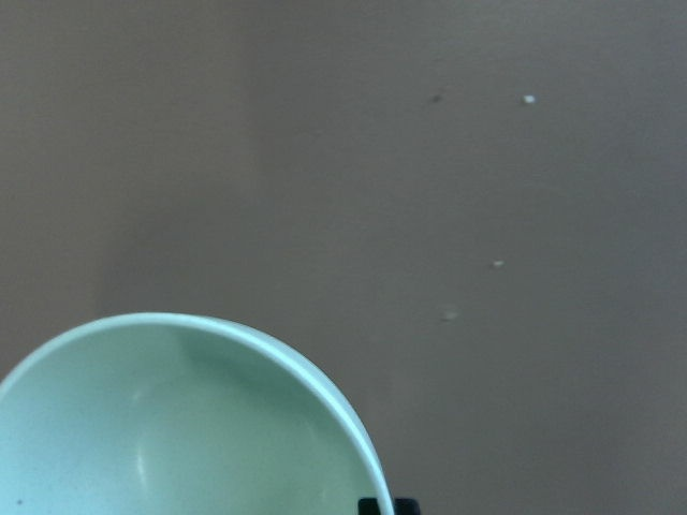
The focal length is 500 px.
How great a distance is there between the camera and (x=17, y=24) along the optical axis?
0.224 meters

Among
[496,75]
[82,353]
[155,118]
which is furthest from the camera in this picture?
[155,118]

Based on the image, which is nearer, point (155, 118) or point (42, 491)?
point (42, 491)

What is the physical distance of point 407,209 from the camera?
0.665ft

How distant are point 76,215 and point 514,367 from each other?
0.655ft

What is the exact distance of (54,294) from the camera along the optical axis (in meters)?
0.227

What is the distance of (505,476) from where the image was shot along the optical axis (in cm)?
19.4

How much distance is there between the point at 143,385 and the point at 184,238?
0.207 ft

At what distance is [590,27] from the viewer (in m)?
0.188

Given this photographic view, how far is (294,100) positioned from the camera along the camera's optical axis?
8.03 inches

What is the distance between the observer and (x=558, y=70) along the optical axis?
18.9 centimetres

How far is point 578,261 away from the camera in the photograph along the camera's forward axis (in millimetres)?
191

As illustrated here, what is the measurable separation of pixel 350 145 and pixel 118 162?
103mm

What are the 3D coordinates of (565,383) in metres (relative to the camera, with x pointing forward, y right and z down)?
(0.192, 0.086, 0.050)

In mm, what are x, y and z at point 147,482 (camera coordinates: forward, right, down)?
(189, -75, 87)

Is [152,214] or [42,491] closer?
[42,491]

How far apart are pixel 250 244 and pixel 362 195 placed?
5.1 centimetres

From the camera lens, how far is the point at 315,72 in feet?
0.665

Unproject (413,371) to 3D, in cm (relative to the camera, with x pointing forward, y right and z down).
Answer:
(19.9, 2.8, 4.7)

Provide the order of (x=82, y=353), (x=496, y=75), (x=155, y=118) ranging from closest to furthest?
(x=82, y=353) → (x=496, y=75) → (x=155, y=118)

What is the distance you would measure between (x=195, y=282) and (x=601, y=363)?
16.7 centimetres

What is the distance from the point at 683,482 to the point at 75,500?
0.740 feet
